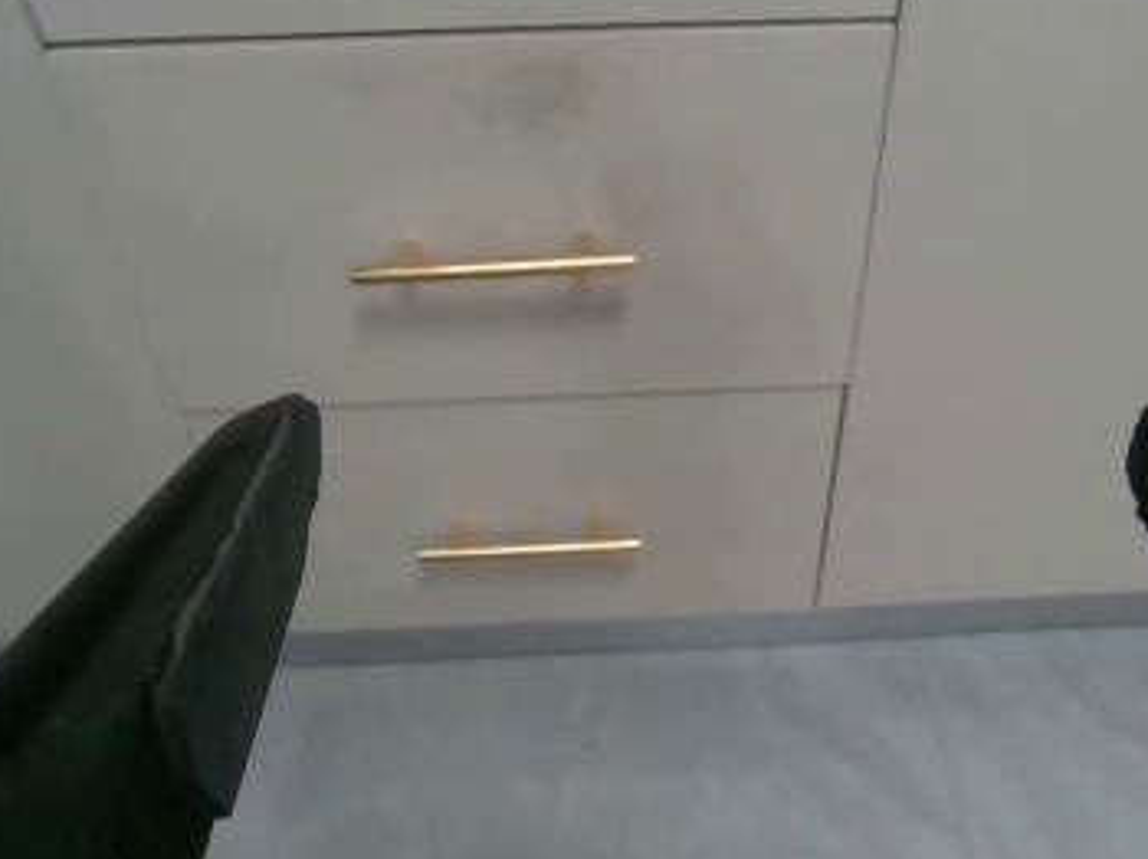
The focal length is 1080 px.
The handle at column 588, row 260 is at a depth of 58cm.
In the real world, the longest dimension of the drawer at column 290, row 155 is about 39cm.
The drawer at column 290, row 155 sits 54cm from the camera.
